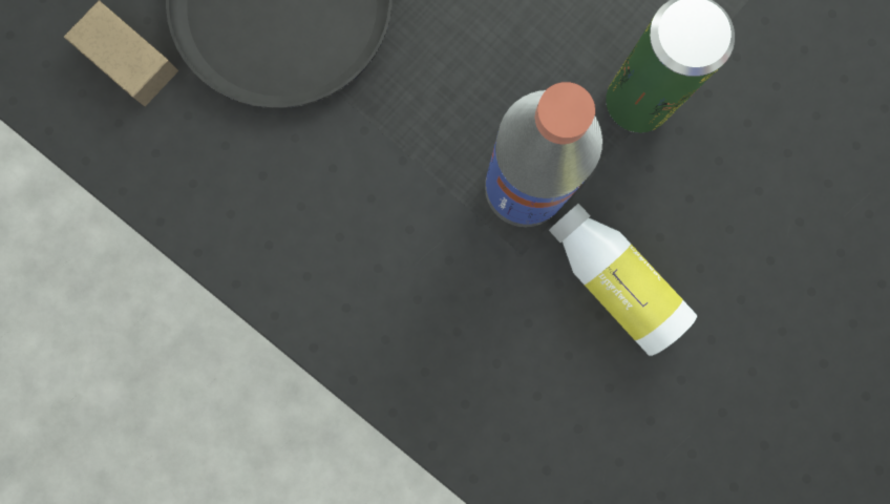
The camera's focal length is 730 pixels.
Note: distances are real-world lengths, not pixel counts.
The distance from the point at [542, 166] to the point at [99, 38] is 37.5 centimetres.
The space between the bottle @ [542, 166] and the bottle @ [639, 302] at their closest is 0.6 centimetres.
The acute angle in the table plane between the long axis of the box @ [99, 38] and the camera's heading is 50°.
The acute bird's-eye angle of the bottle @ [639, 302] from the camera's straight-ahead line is 42°.
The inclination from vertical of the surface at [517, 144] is 26°.
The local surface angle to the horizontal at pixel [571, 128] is 0°.
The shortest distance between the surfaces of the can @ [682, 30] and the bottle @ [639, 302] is 7.6 centimetres.
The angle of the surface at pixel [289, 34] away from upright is 90°.
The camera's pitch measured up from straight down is 7°.
